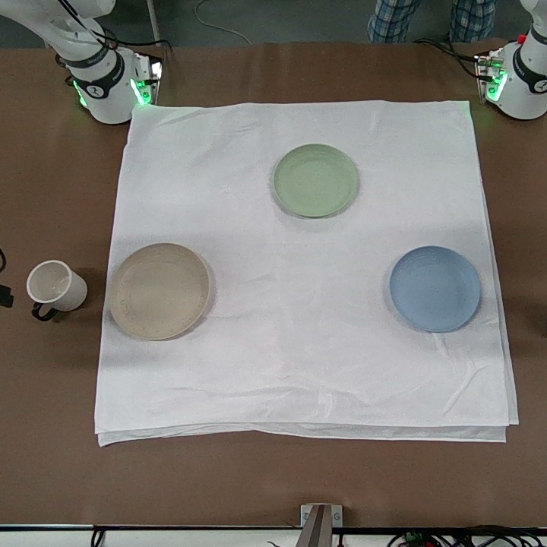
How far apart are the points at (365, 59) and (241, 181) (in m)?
0.490
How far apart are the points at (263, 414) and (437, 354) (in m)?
0.392
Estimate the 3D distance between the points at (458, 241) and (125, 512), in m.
0.922
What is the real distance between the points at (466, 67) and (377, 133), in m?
0.323
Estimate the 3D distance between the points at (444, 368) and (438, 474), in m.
0.212
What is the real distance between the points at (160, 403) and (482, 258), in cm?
78.4
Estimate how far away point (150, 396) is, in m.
1.041
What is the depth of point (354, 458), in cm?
100.0
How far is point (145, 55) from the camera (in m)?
1.342
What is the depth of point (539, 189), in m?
1.208
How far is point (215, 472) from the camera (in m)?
0.996
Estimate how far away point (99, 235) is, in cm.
118.5
